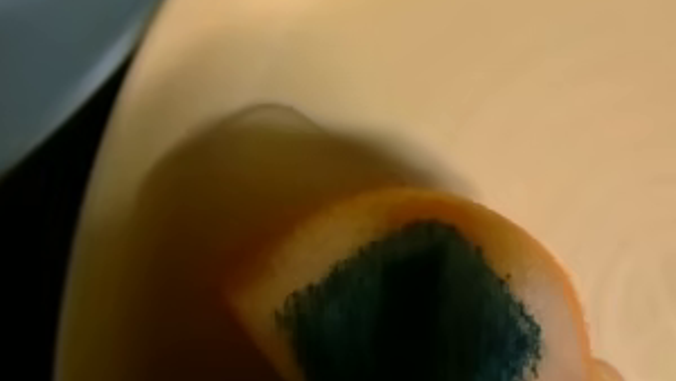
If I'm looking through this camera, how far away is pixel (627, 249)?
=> About 11.5 centimetres from the camera.
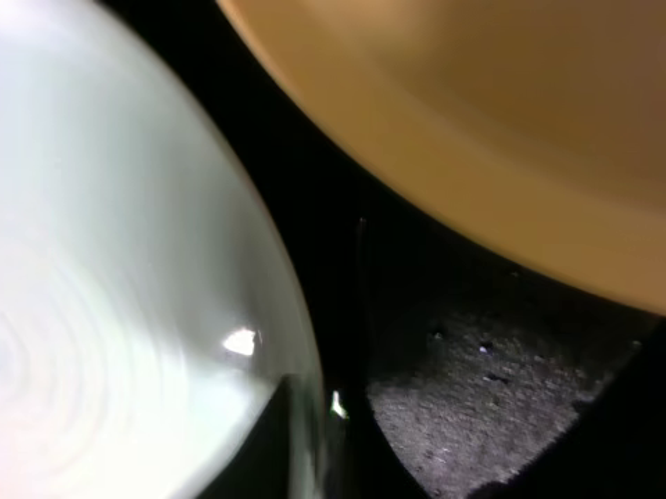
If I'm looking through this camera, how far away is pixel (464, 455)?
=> About 10.5 centimetres from the camera.
